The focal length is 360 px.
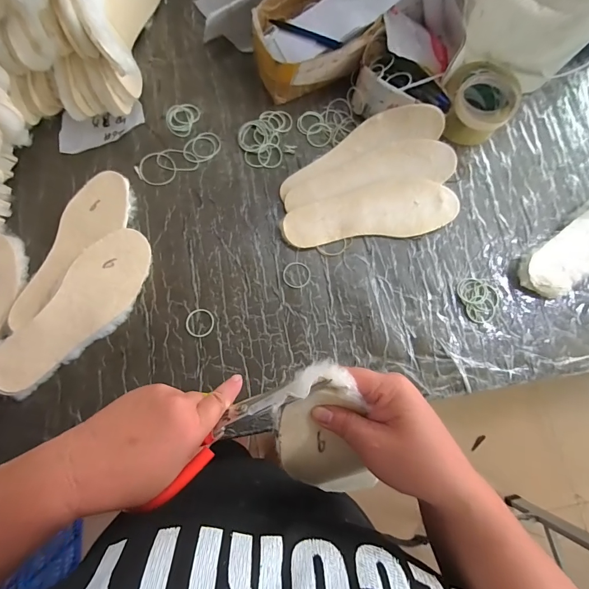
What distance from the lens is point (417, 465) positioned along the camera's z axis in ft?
0.804

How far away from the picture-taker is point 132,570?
19.8 cm

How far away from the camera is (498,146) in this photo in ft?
2.037

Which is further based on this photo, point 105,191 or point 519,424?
point 519,424

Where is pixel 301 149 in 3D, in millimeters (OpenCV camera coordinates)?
(9, -241, 597)

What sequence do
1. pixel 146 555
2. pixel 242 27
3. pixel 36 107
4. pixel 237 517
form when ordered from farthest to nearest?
pixel 242 27 → pixel 36 107 → pixel 237 517 → pixel 146 555

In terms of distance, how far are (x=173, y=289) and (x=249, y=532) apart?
0.373m

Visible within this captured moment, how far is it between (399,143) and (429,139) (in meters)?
0.044

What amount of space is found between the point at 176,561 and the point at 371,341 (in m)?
0.387

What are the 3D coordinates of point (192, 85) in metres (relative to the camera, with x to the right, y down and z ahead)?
(-0.179, -0.365, 0.608)

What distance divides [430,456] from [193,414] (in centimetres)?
16.6

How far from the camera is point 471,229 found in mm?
591

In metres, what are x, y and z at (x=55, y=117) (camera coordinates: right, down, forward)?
(-0.404, -0.300, 0.569)

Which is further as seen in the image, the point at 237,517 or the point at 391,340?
the point at 391,340

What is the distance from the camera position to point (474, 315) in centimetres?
55.7

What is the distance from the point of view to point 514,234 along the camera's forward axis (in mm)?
592

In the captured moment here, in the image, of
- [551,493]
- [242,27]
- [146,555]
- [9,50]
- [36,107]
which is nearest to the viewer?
[146,555]

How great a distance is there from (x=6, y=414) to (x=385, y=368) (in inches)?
21.17

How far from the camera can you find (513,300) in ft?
1.839

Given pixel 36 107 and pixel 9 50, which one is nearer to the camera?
pixel 9 50

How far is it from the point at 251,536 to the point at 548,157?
70.9 centimetres

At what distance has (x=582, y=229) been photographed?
57.2 cm

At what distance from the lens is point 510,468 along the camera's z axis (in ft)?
4.404
